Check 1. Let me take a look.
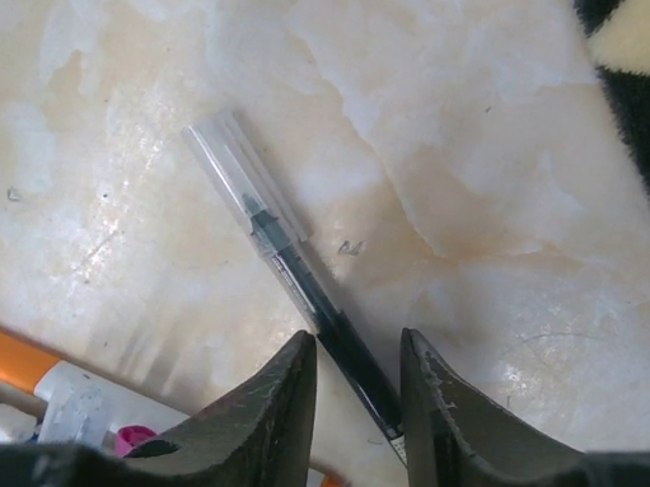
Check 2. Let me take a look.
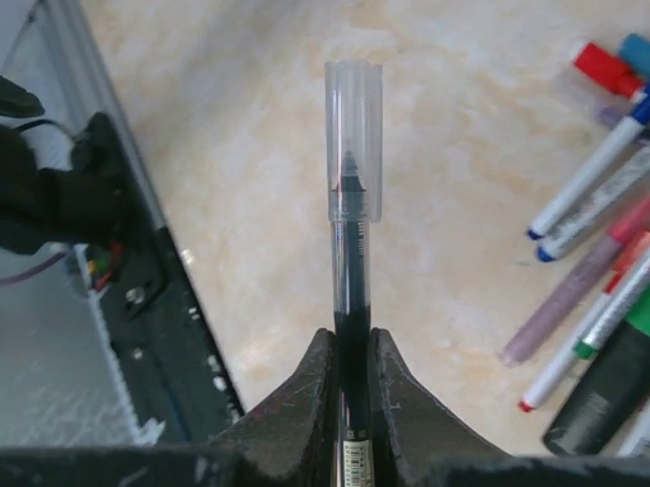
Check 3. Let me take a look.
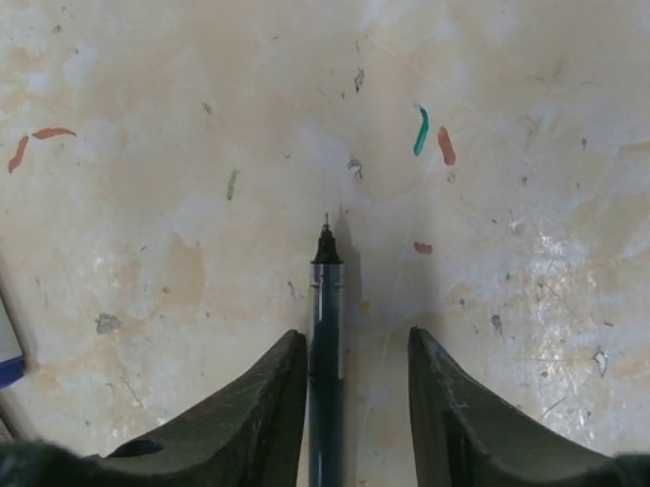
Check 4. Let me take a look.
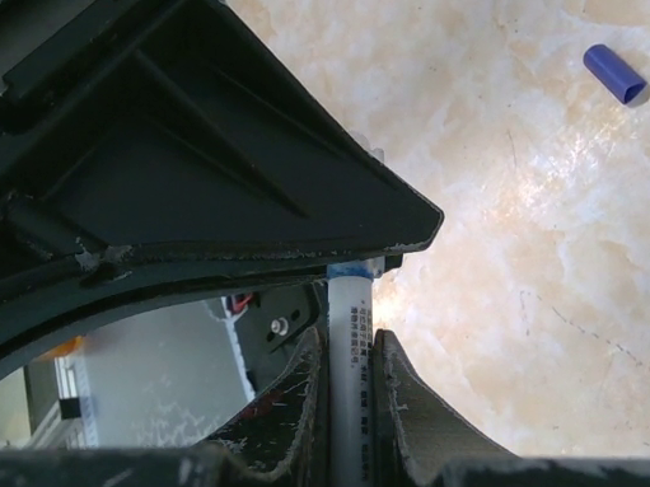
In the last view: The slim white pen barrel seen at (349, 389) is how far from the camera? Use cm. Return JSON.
{"estimate_cm": 10.3}
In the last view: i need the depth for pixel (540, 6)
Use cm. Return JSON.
{"estimate_cm": 28.2}
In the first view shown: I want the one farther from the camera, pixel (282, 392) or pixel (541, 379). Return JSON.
{"estimate": "pixel (541, 379)"}
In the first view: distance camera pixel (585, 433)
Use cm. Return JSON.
{"estimate_cm": 14.2}
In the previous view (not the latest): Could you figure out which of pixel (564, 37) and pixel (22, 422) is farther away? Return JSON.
{"estimate": "pixel (22, 422)"}
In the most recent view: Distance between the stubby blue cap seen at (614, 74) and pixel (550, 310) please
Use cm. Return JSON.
{"estimate_cm": 11.5}
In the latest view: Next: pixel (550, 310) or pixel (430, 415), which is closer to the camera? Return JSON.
{"estimate": "pixel (430, 415)"}
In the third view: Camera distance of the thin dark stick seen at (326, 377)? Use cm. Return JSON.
{"estimate_cm": 15.1}
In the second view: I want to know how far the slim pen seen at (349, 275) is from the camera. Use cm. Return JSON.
{"estimate_cm": 13.9}
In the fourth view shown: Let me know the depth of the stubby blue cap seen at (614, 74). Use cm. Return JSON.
{"estimate_cm": 24.2}
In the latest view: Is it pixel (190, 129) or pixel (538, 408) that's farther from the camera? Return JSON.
{"estimate": "pixel (538, 408)"}
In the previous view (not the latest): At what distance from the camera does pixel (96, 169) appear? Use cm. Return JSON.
{"estimate_cm": 16.2}
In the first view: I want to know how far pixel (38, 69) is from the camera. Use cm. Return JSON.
{"estimate_cm": 16.2}
